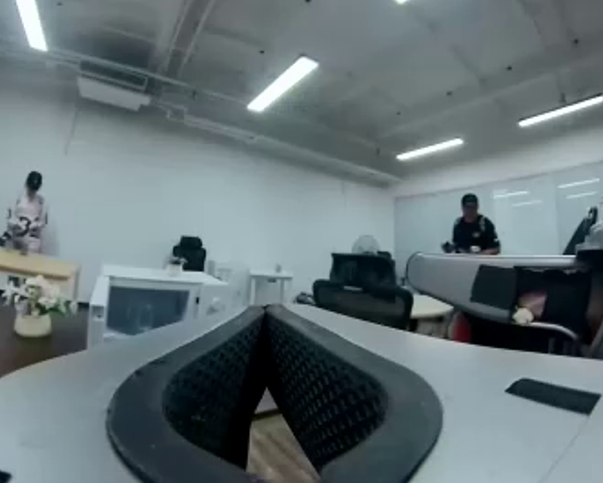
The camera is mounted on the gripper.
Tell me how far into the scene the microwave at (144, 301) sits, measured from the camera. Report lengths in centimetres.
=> Around 91.8 centimetres.
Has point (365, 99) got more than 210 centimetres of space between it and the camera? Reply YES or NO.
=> YES.
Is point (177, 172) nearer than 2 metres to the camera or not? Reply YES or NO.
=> NO.
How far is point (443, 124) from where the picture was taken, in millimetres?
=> Around 5379 millimetres.
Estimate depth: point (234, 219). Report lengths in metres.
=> Around 4.419 metres.
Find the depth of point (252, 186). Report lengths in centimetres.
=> Around 459.4 centimetres.
